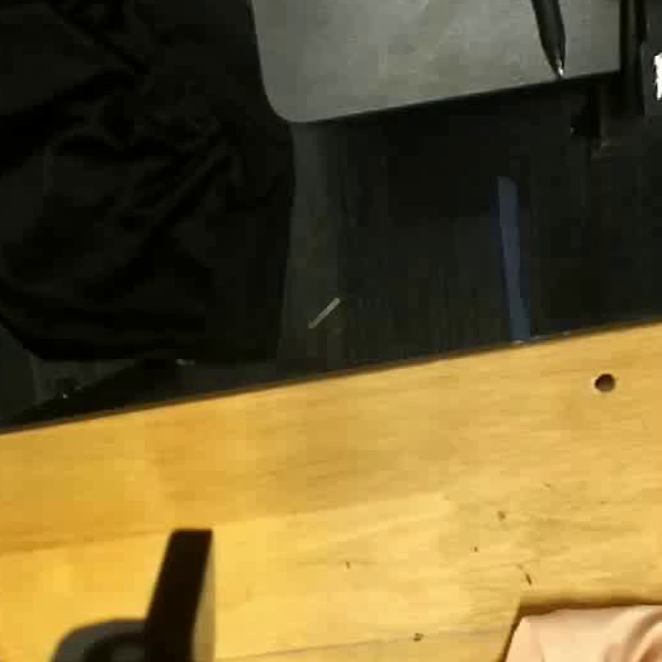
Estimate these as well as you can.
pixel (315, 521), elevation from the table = 0.0 cm.
